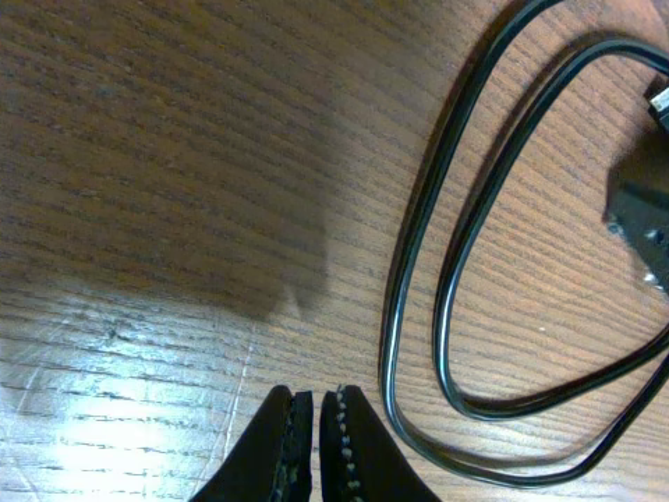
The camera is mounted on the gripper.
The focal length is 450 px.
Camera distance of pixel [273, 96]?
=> 9.4 cm.
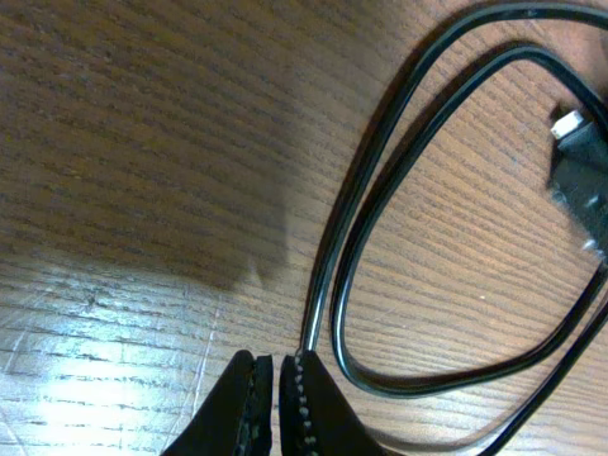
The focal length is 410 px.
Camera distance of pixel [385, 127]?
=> 11.4 cm.
